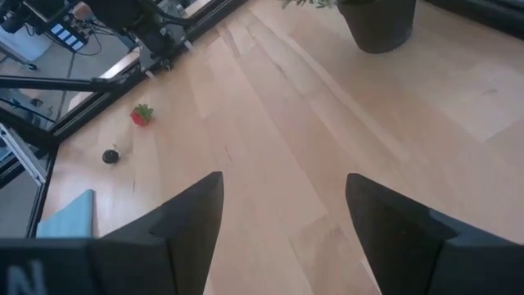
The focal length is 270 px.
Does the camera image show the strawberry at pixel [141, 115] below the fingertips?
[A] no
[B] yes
[A]
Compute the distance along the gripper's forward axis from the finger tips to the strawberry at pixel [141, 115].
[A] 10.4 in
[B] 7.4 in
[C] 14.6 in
[C]
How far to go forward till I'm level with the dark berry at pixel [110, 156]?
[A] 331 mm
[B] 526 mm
[A]
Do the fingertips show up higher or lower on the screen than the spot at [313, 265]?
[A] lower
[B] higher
[B]
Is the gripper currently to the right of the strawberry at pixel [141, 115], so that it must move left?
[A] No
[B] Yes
[B]
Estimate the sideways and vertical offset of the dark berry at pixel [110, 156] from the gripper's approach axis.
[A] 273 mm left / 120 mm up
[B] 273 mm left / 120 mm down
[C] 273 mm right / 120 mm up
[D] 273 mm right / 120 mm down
[B]
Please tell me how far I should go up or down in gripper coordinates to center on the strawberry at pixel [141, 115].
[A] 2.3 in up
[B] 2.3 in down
[B]
